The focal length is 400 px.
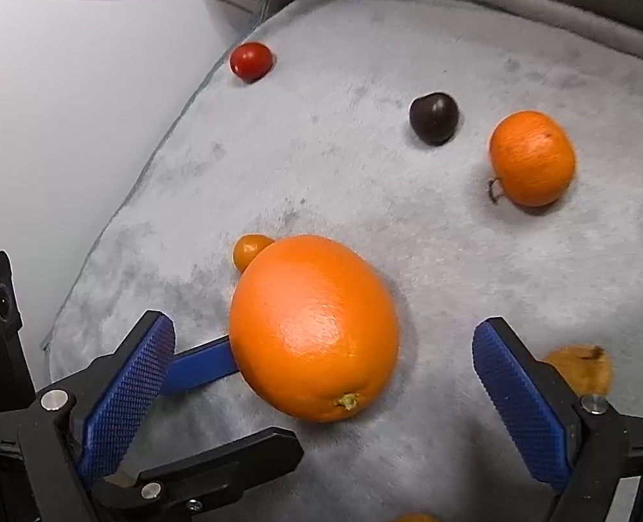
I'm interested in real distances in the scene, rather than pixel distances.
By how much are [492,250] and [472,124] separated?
2.52 inches

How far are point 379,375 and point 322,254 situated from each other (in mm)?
47

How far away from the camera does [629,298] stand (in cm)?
11.3

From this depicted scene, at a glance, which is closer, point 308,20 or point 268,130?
point 268,130

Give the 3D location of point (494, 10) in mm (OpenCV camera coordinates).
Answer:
(103, -143, 183)

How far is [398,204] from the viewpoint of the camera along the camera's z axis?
18.0 centimetres

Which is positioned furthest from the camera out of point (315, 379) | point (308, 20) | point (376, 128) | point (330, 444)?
point (308, 20)

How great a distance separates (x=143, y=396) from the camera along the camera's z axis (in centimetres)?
9.2

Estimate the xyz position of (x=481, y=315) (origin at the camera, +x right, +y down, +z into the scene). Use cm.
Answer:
(6.1, 2.2, 14.4)

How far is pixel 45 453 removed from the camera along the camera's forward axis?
2.16 inches

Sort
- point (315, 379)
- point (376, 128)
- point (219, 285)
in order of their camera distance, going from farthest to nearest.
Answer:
point (219, 285) → point (376, 128) → point (315, 379)

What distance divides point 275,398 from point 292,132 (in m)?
0.16

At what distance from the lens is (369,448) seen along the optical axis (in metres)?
0.15

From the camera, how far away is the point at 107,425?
2.81 inches

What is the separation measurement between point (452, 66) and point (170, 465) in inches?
8.68

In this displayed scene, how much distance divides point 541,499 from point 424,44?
0.23 metres

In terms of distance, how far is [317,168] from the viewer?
216 mm

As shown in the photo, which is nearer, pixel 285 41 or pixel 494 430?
pixel 494 430

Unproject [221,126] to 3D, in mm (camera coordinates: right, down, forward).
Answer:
(-77, -101, 283)

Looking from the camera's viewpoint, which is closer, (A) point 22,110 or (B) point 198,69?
(A) point 22,110

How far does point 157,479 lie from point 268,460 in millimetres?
36

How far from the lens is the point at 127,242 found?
296 mm

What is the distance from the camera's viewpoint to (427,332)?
0.15 m
